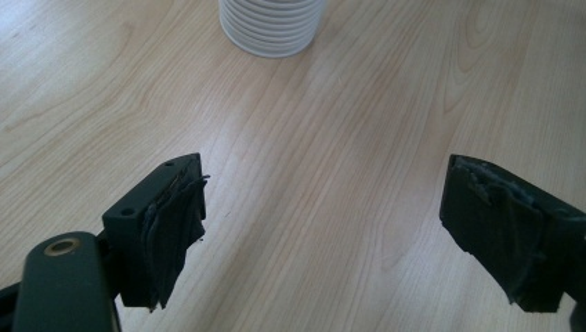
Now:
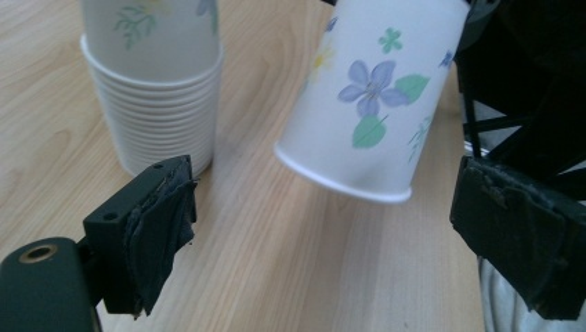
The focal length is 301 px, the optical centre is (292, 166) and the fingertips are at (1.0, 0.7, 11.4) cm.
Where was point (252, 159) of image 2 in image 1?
[355, 44]
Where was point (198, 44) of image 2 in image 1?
out of view
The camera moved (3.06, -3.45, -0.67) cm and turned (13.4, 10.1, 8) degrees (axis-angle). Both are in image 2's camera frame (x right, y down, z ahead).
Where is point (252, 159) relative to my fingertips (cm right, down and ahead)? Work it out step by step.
Same point in image 1: (355, 44)
Lens distortion: small
Corrected for the turn = (355, 44) rotated by (-13.4, -10.1, -8) degrees = (287, 118)
Shift in y = 118 - 159 = -41 px
Pixels from centre = 118 - 166 = -48 px
Depth = (focal length * move down - pixels from centre * move ahead) / shift = (301 * (-3.45) - (-48) * (-0.67)) / (-41) = (-1038.45 - 32.16) / (-41) = -1070.61 / (-41) = 26.1 cm
Right of the camera = (x - centre x) * depth / focal length = (252 - 292) * 26.1 / 301 = -3.5 cm
Down from the camera = (y - centre y) * depth / focal length = (159 - 166) * 26.1 / 301 = -0.6 cm
From the fingertips = (right, down, depth) - fingertips = (-3.5, -0.6, 26.1) - (1.0, 0.7, 11.4) = (-4.5, -1.3, 14.7) cm
Between the fingers? no
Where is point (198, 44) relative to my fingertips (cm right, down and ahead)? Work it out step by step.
Same point in image 1: out of view, so can't triangulate
Estimated depth ~ 15.0 cm
Right of the camera = (x - centre x) * depth / focal length = (198 - 292) * 15.0 / 301 = -4.7 cm
Down from the camera = (y - centre y) * depth / focal length = (44 - 166) * 15.0 / 301 = -6.1 cm
From the fingertips = (right, down, depth) - fingertips = (-4.7, -6.1, 15.0) - (1.0, 0.7, 11.4) = (-5.7, -6.8, 3.6) cm
Between the fingers? no
